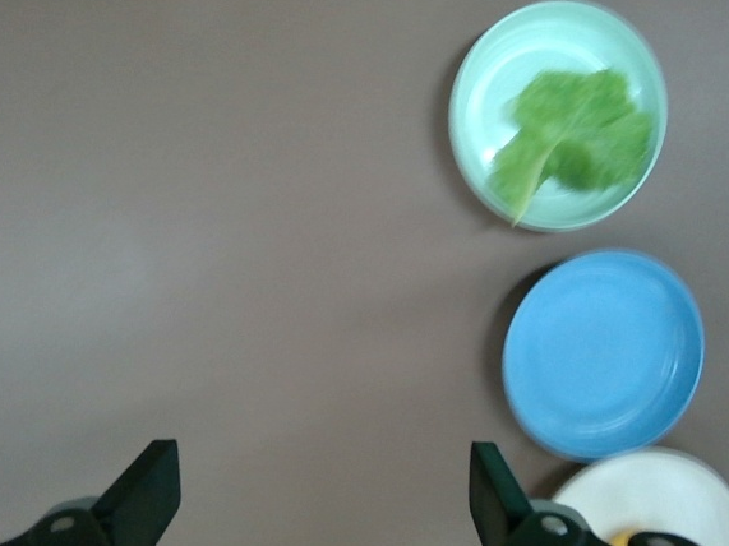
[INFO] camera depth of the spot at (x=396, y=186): 459 millimeters.
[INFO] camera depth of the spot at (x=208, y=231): 443 millimeters.
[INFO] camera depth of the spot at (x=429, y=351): 473 millimeters.
